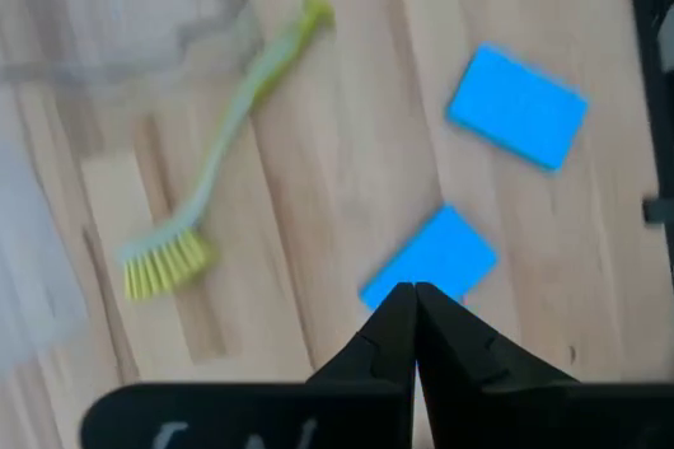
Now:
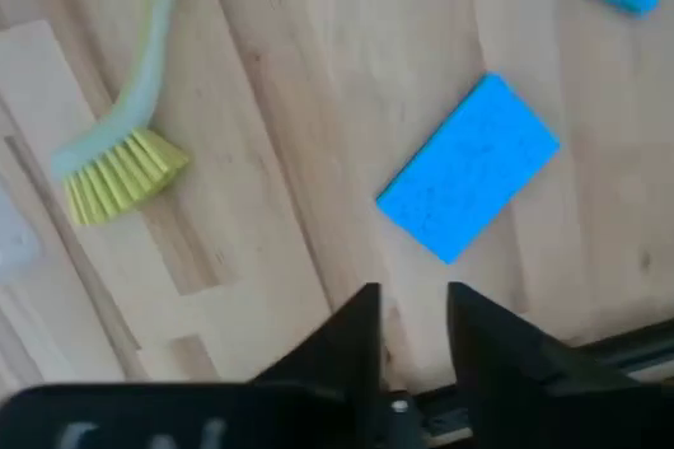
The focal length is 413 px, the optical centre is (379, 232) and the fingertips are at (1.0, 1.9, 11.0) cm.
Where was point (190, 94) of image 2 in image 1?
[226, 210]
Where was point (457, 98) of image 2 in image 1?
[421, 223]
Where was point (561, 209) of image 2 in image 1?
[503, 308]
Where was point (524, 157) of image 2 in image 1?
[470, 265]
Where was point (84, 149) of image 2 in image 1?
[144, 241]
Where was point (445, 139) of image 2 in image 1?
[412, 251]
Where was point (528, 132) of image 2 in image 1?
[473, 248]
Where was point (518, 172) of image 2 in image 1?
[467, 277]
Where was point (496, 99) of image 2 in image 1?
[450, 223]
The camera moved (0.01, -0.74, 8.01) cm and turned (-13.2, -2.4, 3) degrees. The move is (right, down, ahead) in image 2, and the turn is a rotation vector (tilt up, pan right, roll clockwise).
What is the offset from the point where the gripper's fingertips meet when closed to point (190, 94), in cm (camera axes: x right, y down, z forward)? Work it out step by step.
Same point in image 1: (226, 210)
Lens distortion: small
Corrected for the turn = (226, 210) rotated by (13.2, 2.4, -3) degrees = (237, 121)
Shift in x = 237 - 190 = 47 px
Pixels from centre = 237 - 379 = -142 px
Depth = (focal length · move right - pixels from centre · move ahead) / shift = (413 · 0.01 - (-142) · 8.01) / 47 = (4.13 - (-1137.42)) / 47 = 1141.55 / 47 = 24.3 cm
Right of the camera ≈ -11.3 cm
Down from the camera ≈ -8.2 cm
Offset = (right, down, depth) - fingertips = (-11.3, -8.2, 24.3) - (1.0, 1.9, 11.0) = (-12.3, -10.1, 13.3) cm
Between the fingers? no
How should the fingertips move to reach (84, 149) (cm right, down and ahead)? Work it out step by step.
Same point in image 1: (144, 241)
Lens distortion: small
Corrected for the turn = (144, 241) rotated by (13.2, 2.4, -3) degrees = (161, 157)
Shift in x = 161 - 84 = 77 px
Pixels from centre = 161 - 379 = -218 px
Depth = (focal length · move right - pixels from centre · move ahead) / shift = (413 · 0.01 - (-218) · 8.01) / 77 = (4.13 - (-1746.18)) / 77 = 1750.31 / 77 = 22.7 cm
Right of the camera ≈ -16.5 cm
Down from the camera ≈ -4.7 cm
Offset = (right, down, depth) - fingertips = (-16.5, -4.7, 22.7) - (1.0, 1.9, 11.0) = (-17.5, -6.6, 11.7) cm
Between the fingers? no
